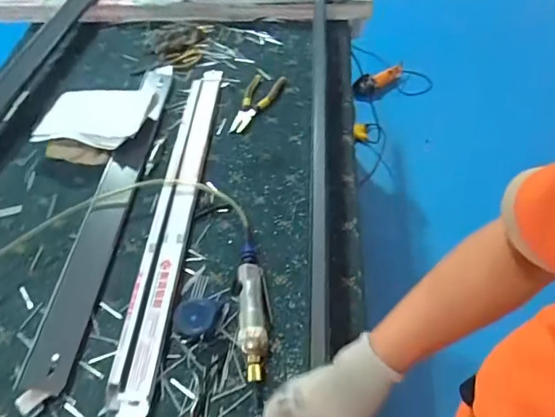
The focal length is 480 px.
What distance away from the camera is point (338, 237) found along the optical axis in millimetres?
810

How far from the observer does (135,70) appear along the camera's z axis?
3.771 feet

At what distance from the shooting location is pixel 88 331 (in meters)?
0.742

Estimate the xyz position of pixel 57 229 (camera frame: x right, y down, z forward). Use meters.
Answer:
(-0.401, 0.038, 0.863)

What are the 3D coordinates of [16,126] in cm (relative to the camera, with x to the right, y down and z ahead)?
(-58.8, -18.4, 106.5)

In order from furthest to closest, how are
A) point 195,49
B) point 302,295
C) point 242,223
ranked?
1. point 195,49
2. point 242,223
3. point 302,295

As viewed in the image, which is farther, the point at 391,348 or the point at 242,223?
the point at 242,223

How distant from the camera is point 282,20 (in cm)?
128.0

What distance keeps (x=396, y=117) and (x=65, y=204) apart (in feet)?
5.592

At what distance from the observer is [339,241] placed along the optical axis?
2.655 feet

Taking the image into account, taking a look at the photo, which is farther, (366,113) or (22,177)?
(366,113)

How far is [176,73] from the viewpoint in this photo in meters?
1.141

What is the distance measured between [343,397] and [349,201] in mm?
498

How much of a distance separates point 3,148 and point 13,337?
0.466 m

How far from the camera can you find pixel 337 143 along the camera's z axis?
0.959m

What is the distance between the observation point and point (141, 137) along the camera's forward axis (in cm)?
98.6

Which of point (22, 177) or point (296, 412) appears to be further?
point (22, 177)

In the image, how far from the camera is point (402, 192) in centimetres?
202.3

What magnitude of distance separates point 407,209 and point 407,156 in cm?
26.0

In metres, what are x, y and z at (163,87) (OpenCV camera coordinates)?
(-0.259, -0.275, 1.081)

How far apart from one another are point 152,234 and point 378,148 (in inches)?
58.85

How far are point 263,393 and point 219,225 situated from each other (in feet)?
1.007

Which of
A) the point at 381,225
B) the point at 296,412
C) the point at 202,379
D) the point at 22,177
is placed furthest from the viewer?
the point at 381,225
